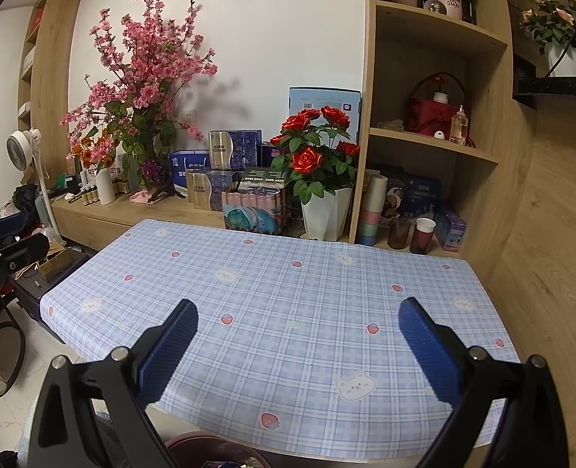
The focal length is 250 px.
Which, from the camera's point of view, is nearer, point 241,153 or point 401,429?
point 401,429

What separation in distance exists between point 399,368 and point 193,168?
1049mm

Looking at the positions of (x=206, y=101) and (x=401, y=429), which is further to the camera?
(x=206, y=101)

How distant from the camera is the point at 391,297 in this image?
0.549 m

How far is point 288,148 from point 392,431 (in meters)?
0.707

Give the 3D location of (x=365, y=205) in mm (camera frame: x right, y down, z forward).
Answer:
(235, -88, 738)

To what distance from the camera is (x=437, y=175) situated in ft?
2.901

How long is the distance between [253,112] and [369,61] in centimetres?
62.8

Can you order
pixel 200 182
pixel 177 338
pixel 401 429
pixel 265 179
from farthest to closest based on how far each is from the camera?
pixel 200 182, pixel 265 179, pixel 401 429, pixel 177 338

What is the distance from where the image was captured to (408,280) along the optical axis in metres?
0.605

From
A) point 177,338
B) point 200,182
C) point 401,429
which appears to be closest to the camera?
point 177,338

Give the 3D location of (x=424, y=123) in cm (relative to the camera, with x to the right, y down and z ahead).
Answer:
(46.0, -37.7, 70.2)

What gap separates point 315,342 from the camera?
44.2 centimetres

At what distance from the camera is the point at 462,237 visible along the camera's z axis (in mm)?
737

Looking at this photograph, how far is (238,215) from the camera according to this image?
0.827m

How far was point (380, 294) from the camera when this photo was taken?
1.837 ft

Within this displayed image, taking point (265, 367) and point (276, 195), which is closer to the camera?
point (265, 367)

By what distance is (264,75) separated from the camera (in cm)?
91.8

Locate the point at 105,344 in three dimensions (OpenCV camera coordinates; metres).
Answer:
(-0.382, 0.228, 0.378)

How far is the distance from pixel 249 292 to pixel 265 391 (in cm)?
25.3

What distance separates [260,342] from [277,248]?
1.120 ft

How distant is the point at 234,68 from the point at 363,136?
28.85 inches

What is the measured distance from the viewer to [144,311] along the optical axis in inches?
18.91
